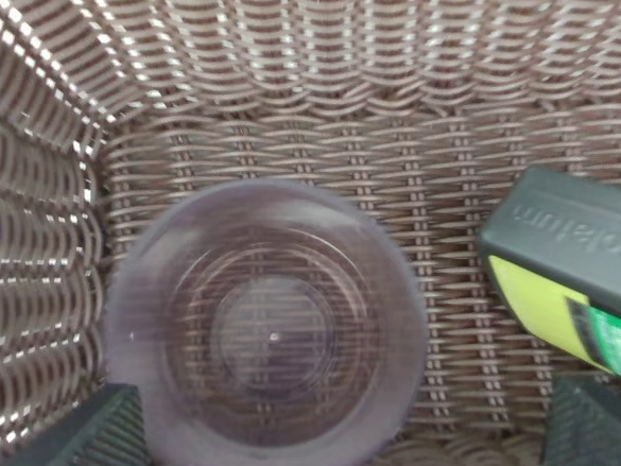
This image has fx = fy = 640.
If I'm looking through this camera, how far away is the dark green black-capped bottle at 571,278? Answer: 7.3 inches.
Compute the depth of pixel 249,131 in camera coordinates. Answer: 10.3 inches.
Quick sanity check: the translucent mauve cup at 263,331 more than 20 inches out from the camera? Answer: No.
